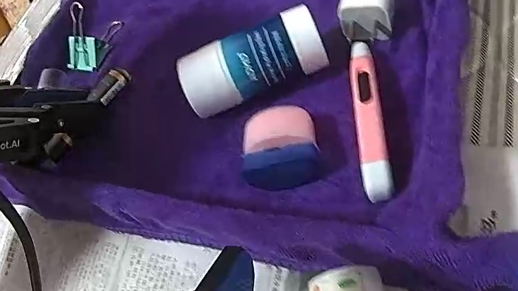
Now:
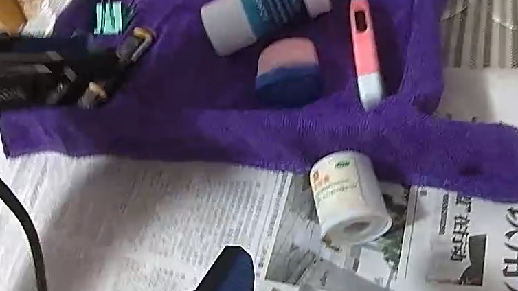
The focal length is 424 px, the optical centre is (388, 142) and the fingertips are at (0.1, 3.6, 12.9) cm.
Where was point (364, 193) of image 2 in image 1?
out of view
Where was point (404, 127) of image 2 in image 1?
[420, 250]
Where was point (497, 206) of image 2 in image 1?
out of view
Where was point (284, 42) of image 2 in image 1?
[274, 110]
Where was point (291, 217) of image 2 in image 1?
out of view
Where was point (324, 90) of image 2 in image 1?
[322, 171]
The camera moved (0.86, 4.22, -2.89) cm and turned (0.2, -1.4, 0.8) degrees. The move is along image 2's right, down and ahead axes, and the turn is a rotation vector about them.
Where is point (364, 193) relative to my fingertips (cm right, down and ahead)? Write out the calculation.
Match in image 1: out of view, so can't triangulate
Depth by eye ≈ 17.0 cm
Right of the camera = (x - centre x) × depth / focal length = (364 - 388) × 17.0 / 424 = -1.0 cm
Down from the camera = (y - centre y) × depth / focal length = (193 - 142) × 17.0 / 424 = 2.0 cm
From the fingertips = (right, down, depth) - fingertips = (-1.0, 2.0, 17.0) - (0.1, 3.6, 12.9) = (-1.1, -1.6, 4.1) cm
Is that point where the fingertips would close? no
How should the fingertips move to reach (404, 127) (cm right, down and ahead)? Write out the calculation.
Match in image 1: (420, 250)
Lens distortion: small
With the camera's turn undone = (420, 250) rotated by (-0.2, 1.4, -0.8) degrees = (432, 251)
Shift in y = 251 - 127 = 124 px
Pixels from centre = 251 - 142 = 109 px
Depth = (focal length × move down - pixels from centre × move ahead) / shift = (424 × 4.22 - 109 × (-2.89)) / 124 = (1789.28 - (-315.01)) / 124 = 2104.29 / 124 = 17.0 cm
Right of the camera = (x - centre x) × depth / focal length = (404 - 388) × 17.0 / 424 = 0.6 cm
Down from the camera = (y - centre y) × depth / focal length = (127 - 142) × 17.0 / 424 = -0.6 cm
From the fingertips = (right, down, depth) - fingertips = (0.6, -0.6, 17.0) - (0.1, 3.6, 12.9) = (0.5, -4.2, 4.1) cm
Is that point where the fingertips would close? no
